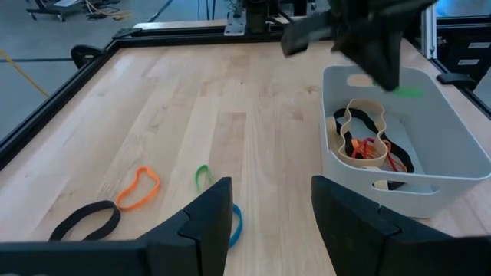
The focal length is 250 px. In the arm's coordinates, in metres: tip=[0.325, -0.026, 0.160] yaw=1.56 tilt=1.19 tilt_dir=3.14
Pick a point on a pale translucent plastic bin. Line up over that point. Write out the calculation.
Pale translucent plastic bin: at (426, 129)
Going straight down, the gripper lands: below the image
Offset right in the image: about 0.212 m
Offset up in the image: about 0.171 m
Image right, in the arm's axes = (cos(yaw), sin(yaw)) = (cos(1.56), sin(1.56)) = (0.011, 1.000)
Image up, in the arm's axes = (-sin(yaw), cos(yaw)) = (-1.000, 0.011)
Move = offset right * image right + offset up * image up = 0.212 * (0.011, 1.000) + 0.171 * (-1.000, 0.011) = (-0.169, 0.214) m
New position = tip + move = (0.325, -0.026) + (-0.169, 0.214) = (0.156, 0.188) m
Length of the move = sqrt((-0.169)^2 + 0.214^2) = 0.273 m
Lined up to begin with (within 0.02 m)? 0.273 >= 0.02, so no
